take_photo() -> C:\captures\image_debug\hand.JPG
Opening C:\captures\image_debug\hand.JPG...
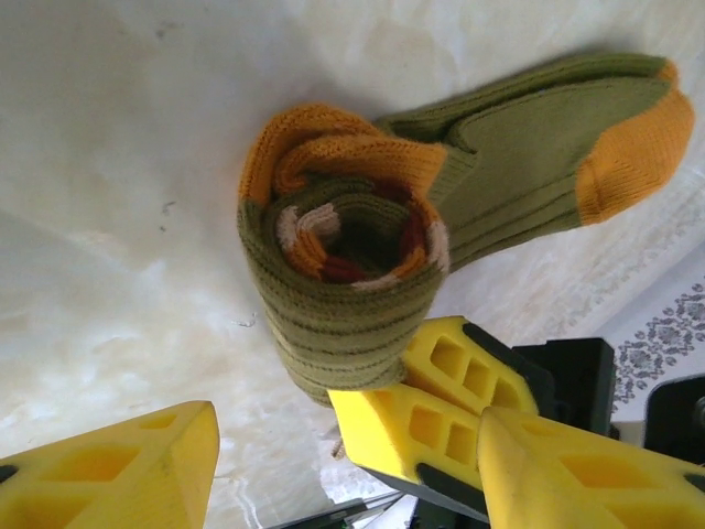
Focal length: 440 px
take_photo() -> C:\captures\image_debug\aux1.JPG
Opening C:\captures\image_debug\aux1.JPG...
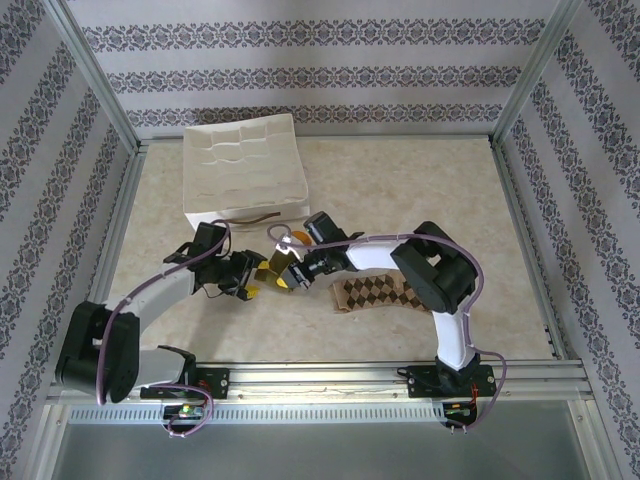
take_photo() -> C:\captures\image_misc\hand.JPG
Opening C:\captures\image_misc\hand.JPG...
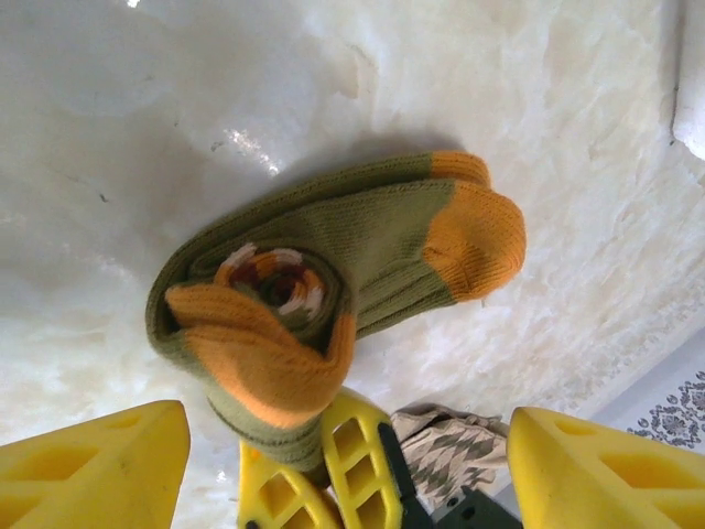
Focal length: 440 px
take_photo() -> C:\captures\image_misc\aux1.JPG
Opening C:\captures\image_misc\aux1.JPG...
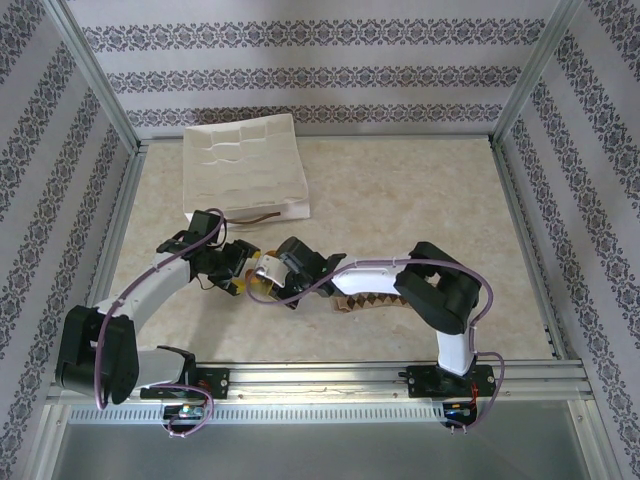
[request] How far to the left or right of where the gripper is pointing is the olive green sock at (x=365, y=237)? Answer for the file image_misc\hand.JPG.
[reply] Right 5 millimeters.
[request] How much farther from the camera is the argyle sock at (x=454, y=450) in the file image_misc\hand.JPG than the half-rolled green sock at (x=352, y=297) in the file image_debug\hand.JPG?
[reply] 263 millimeters.
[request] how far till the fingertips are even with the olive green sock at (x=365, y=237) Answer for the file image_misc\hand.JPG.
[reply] 62 millimeters.
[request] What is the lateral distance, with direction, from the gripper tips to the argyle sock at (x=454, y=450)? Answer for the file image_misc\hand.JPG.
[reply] Right 89 millimeters.
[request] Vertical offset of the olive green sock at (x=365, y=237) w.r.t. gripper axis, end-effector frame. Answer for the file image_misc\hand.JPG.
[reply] Up 19 millimeters.
